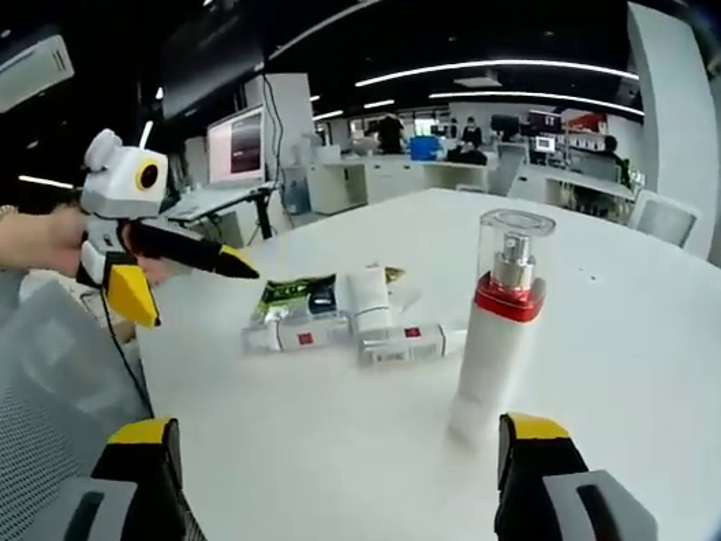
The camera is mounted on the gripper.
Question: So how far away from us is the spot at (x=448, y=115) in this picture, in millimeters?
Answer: Somewhere near 5373 millimeters.

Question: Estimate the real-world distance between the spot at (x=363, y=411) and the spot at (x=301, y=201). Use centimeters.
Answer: 420.5 centimeters

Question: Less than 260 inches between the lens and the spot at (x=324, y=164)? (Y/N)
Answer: Y

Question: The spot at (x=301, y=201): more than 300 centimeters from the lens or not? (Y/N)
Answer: Y

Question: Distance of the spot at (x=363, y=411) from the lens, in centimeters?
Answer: About 22.8 centimeters from the camera.

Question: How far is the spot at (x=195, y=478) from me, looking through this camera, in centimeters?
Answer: About 16.0 centimeters from the camera.

